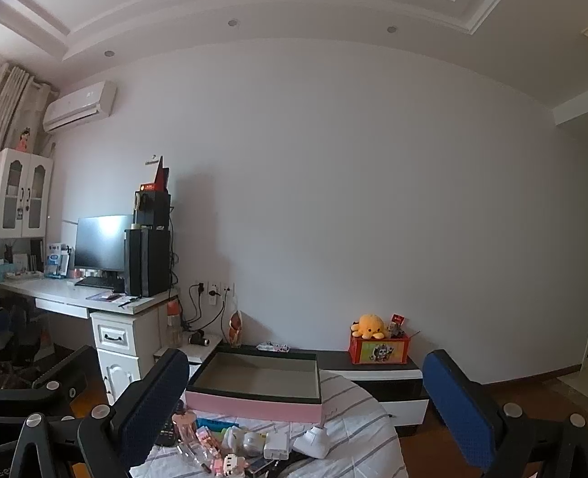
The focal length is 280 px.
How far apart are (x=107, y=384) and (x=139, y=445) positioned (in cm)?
159.2

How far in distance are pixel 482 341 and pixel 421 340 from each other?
1.712ft

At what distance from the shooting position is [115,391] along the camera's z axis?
111.3 cm

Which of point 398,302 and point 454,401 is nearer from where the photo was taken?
point 454,401

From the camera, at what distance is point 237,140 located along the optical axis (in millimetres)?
1676

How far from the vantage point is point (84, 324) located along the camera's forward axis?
5.504ft

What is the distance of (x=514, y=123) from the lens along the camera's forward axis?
1615 mm

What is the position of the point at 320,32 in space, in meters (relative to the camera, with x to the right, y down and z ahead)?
(0.168, -1.505, 1.610)

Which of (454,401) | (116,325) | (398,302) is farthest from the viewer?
(398,302)

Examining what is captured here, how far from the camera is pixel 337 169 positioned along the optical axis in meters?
1.65

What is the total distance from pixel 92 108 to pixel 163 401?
2.45 m

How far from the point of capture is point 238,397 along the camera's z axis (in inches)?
18.24

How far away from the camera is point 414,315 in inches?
62.82

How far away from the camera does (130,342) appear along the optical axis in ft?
3.63

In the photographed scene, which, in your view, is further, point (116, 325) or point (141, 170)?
point (141, 170)

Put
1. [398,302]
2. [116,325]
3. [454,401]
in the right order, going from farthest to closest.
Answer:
[398,302]
[116,325]
[454,401]

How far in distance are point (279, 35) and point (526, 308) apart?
2776 millimetres

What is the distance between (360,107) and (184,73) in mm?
1296

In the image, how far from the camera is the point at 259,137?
1671mm

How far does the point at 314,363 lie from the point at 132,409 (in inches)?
26.96

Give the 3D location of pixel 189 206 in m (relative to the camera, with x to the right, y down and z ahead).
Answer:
(-0.650, -0.212, 1.665)

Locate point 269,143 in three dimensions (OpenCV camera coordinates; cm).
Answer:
(-15.5, -59.7, 166.7)

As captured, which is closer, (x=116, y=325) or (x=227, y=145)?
(x=116, y=325)
